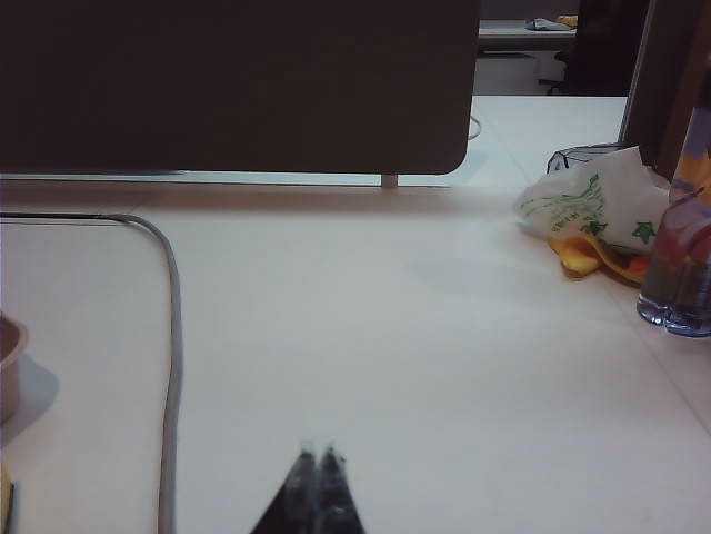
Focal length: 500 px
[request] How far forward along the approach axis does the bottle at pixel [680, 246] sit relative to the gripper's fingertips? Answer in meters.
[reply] approximately 0.26 meters
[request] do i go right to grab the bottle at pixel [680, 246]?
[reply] yes
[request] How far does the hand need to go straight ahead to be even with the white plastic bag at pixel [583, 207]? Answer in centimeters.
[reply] approximately 37 centimeters
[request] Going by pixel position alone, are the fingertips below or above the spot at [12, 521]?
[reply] above
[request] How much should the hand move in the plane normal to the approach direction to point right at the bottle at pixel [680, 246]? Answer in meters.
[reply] 0.23 meters to the right, 0.10 meters down
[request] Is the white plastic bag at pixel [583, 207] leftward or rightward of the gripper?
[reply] right
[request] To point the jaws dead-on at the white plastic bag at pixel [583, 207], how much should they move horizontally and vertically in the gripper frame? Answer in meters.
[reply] 0.21 meters to the right, 0.12 meters down
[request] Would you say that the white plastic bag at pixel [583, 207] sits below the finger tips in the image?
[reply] no
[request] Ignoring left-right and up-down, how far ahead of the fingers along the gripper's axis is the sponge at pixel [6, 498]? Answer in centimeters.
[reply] approximately 10 centimeters
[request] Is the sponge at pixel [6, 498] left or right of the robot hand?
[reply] left
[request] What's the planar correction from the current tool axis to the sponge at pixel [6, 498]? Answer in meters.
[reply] 0.18 meters to the left, 0.16 meters down
